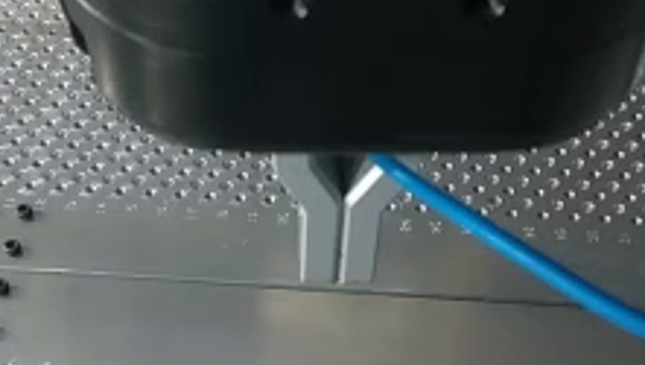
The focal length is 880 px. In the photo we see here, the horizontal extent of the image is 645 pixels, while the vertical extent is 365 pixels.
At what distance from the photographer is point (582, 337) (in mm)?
528

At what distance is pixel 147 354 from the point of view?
50.0 cm

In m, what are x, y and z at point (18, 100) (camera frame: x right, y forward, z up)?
(-0.220, 0.636, 0.059)

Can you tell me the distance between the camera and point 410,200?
595 millimetres

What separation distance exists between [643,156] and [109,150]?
1.220 ft

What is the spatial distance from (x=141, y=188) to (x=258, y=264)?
100 millimetres

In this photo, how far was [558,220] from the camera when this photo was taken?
0.589 m

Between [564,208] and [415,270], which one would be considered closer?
[415,270]

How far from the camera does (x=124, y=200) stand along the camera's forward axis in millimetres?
577

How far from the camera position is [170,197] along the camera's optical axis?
0.583 m

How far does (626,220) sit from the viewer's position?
593 mm

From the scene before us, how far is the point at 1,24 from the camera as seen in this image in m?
0.692

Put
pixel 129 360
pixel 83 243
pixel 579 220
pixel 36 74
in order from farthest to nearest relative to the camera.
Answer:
1. pixel 36 74
2. pixel 579 220
3. pixel 83 243
4. pixel 129 360

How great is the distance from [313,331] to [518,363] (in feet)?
0.388

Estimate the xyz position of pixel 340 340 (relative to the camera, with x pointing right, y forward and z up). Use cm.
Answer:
(1.0, 51.6, -9.2)

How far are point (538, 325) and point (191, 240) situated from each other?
8.59 inches

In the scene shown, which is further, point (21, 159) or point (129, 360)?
point (21, 159)

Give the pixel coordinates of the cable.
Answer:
(579, 284)
